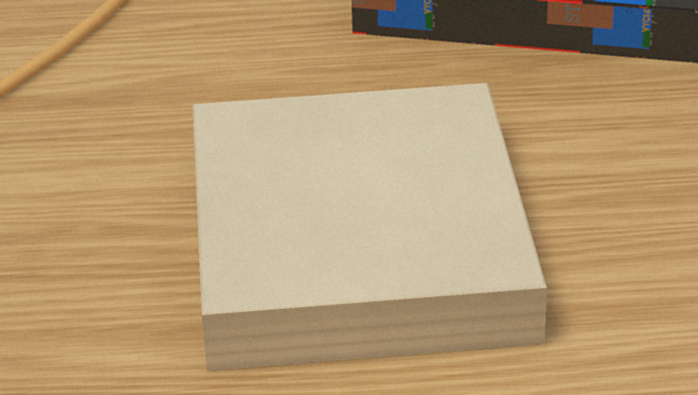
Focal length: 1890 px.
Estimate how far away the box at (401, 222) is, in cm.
54.7
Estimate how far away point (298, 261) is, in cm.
53.7
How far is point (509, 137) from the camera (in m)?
0.625
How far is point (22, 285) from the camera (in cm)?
56.7
